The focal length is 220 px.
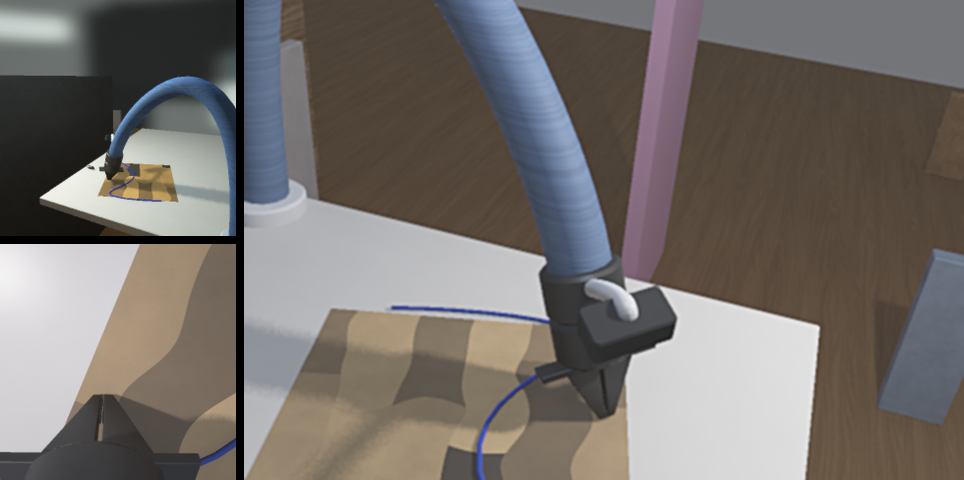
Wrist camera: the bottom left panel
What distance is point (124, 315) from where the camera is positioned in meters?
0.147

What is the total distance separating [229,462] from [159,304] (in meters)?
0.127

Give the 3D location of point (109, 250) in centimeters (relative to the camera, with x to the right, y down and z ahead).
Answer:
(-0.6, -7.1, 13.9)

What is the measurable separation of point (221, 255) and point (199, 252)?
0.013m

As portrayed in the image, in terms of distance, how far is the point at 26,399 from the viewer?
0.176m

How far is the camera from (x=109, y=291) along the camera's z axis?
5.73 inches

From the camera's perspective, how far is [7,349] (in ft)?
0.549

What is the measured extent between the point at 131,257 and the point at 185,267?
0.111 feet

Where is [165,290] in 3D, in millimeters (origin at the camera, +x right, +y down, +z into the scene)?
(30, -46, 140)

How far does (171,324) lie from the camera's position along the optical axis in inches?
5.69

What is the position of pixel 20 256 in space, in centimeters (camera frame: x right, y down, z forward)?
(-6.6, -7.1, 14.8)

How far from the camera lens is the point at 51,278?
0.488 feet

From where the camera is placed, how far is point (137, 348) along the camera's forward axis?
15.2 cm

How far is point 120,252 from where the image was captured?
138 millimetres

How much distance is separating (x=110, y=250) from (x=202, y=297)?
6.5cm

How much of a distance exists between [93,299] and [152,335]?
0.046m

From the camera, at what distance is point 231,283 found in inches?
5.26
